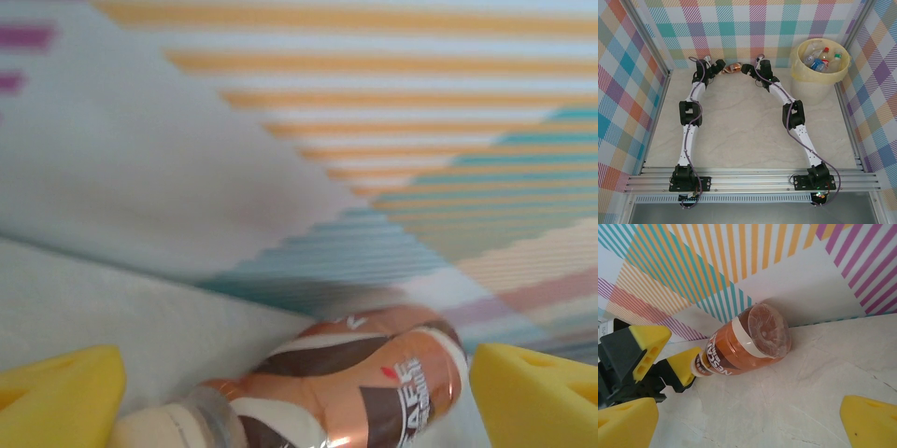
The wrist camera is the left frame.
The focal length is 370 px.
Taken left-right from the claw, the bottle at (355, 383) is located 2.1 centimeters to the right.
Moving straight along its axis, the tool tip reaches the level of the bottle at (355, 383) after 2.2 centimeters.
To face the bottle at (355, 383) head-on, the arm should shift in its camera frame down.
